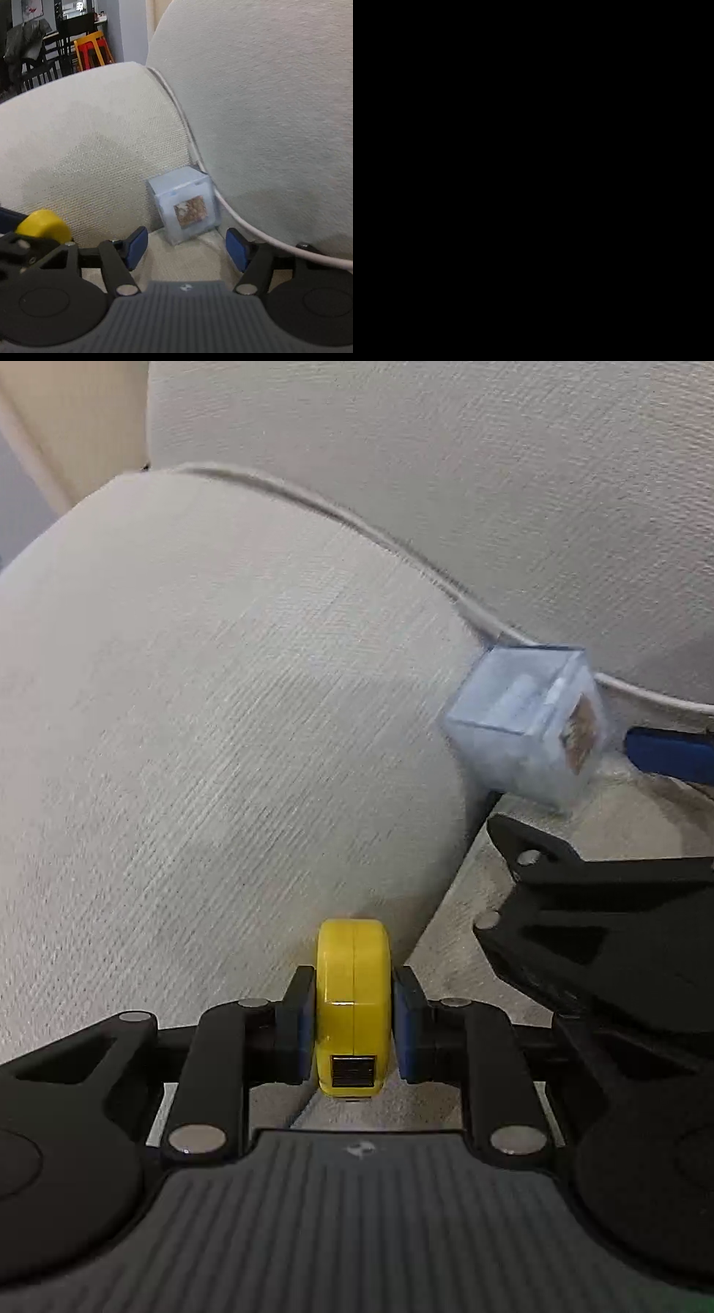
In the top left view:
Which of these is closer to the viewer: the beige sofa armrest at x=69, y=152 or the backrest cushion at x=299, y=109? the backrest cushion
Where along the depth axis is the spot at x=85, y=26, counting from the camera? 148.1 centimetres
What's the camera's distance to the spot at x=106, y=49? 150.5 centimetres
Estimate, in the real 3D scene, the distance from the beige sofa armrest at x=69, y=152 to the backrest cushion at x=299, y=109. 17.4 centimetres
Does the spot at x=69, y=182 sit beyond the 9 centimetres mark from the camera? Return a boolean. true
